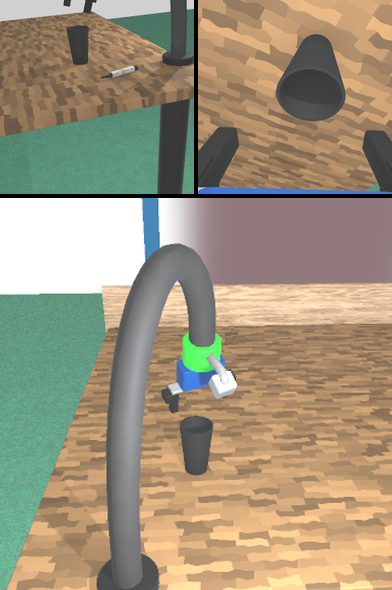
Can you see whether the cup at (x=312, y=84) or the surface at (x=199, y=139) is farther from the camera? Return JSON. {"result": "surface at (x=199, y=139)"}
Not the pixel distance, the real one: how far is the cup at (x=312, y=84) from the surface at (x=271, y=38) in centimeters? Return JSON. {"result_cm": 8.9}
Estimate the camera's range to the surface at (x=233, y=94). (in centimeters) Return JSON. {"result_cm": 32.4}
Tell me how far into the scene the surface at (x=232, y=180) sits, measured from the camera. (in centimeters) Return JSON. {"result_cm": 55.1}
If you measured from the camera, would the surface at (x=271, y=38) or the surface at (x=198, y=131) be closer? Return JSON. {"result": "surface at (x=271, y=38)"}
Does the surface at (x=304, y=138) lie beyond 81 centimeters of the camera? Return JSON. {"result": false}
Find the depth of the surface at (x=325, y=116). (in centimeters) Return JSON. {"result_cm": 18.0}
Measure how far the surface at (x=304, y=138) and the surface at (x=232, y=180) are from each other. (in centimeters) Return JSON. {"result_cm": 32.7}
